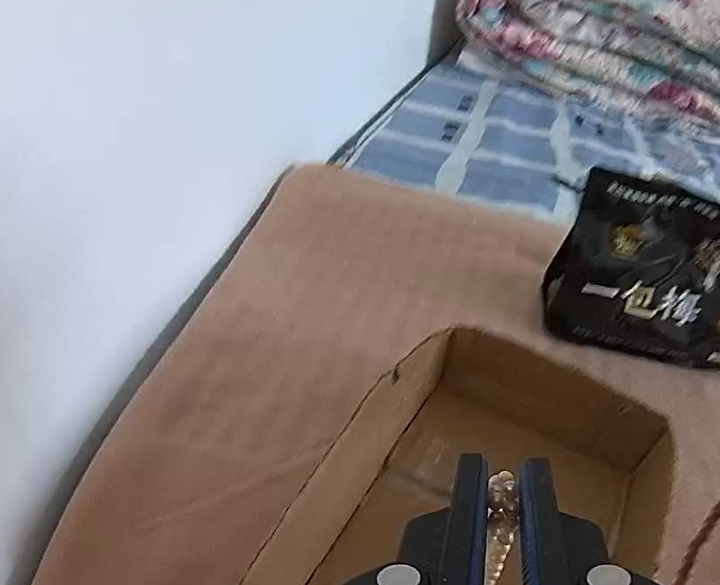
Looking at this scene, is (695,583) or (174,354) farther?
(174,354)

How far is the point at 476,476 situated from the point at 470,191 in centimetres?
58.6

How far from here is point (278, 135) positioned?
55.1 centimetres

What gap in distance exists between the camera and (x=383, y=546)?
28.9 cm

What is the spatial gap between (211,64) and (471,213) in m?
0.32

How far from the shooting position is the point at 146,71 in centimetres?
32.3

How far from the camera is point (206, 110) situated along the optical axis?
41.1 centimetres

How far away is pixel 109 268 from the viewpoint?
34.8cm

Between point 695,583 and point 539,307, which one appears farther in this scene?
point 539,307

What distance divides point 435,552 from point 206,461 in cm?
27.9

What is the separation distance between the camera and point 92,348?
1.128ft

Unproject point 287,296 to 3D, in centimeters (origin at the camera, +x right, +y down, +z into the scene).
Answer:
(-6.2, 0.3, 45.8)

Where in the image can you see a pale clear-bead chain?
(502,528)

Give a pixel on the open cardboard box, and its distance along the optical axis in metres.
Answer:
(639, 458), 0.315 metres

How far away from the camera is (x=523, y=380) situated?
0.34m

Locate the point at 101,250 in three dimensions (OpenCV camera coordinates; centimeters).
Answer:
(-17.5, -3.0, 33.6)

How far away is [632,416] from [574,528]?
0.26 meters

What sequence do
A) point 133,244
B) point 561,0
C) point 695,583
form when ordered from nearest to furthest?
point 695,583
point 133,244
point 561,0

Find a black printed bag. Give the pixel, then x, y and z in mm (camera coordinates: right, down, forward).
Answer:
(683,281), at (267, -13, 397)

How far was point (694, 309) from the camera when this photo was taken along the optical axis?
1.313 ft
